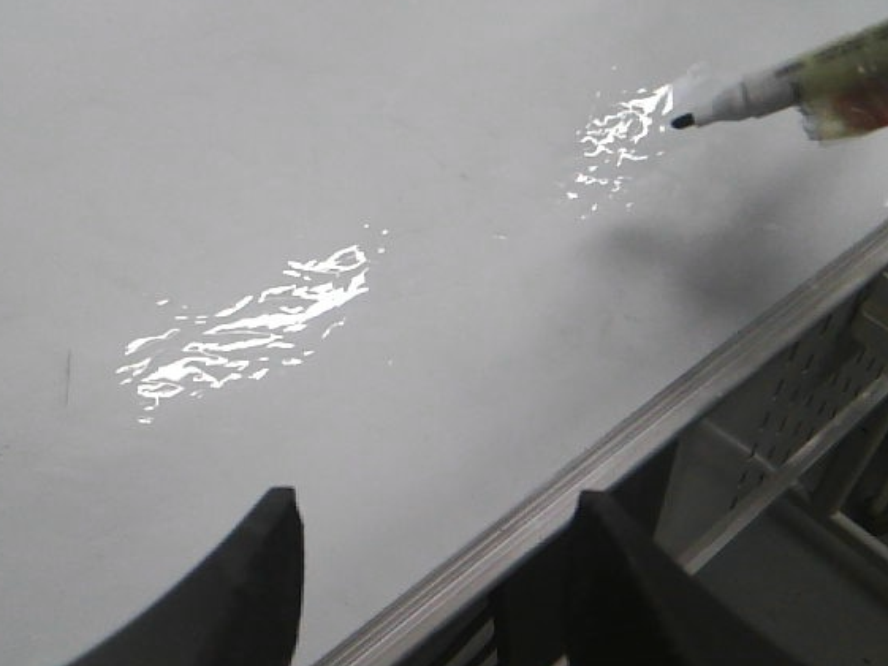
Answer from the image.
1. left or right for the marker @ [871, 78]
Confirmed: right.
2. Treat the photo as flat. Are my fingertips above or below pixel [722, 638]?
In the photo, the fingertips are above pixel [722, 638].
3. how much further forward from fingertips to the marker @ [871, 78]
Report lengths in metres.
That'd be 0.148 m.
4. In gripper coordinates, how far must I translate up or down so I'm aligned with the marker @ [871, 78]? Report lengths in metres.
It's 0.058 m up in the gripper's frame.
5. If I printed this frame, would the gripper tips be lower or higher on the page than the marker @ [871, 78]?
The gripper tips are lower in the frame.
